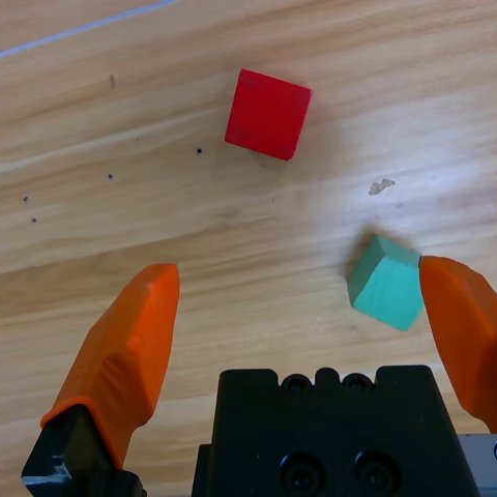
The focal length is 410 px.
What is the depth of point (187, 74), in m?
0.255
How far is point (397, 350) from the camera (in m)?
0.311
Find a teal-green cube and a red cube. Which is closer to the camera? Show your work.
Teal-green cube: pixel (386, 283), depth ≈ 24.9 cm
Red cube: pixel (267, 115), depth ≈ 22.1 cm
Comparison: 22.1 < 24.9
Answer: red cube
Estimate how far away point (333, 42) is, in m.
0.242
